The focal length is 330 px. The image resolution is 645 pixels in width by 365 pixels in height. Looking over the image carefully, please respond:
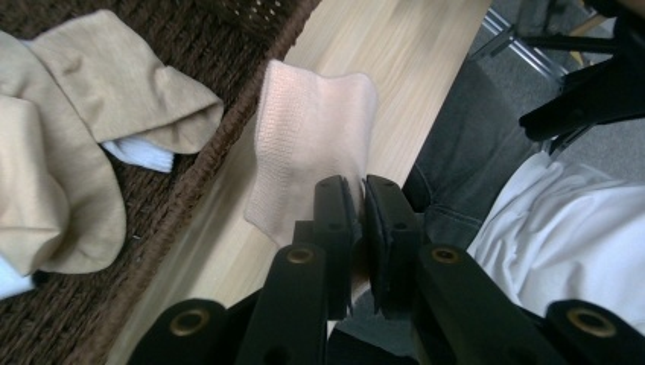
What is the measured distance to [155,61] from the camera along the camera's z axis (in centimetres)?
23.2

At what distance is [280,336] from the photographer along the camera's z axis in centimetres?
5.0

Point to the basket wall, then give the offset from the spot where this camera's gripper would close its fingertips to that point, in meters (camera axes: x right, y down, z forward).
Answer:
(190,190), offset (-0.074, -0.003, 0.047)

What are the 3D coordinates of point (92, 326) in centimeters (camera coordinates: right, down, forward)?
(-16.3, 10.1, 23.1)

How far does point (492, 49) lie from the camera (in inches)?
11.49

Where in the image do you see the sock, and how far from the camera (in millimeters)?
(312, 133), 123 millimeters

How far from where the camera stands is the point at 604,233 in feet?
1.094

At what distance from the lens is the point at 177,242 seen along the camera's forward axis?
10.10 inches

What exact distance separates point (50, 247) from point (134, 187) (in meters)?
0.065

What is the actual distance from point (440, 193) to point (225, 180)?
0.313m

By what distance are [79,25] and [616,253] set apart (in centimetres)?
49.5

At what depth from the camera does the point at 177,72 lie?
0.787 ft

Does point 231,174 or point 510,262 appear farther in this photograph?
point 510,262

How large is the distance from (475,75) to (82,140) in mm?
451

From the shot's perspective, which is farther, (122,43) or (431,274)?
(122,43)

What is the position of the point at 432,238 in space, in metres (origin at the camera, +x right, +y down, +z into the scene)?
(0.140, 0.070, 0.421)

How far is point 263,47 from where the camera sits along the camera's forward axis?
11.03 inches

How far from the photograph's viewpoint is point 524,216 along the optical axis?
40.2 centimetres

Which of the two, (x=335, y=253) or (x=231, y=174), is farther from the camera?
(x=231, y=174)
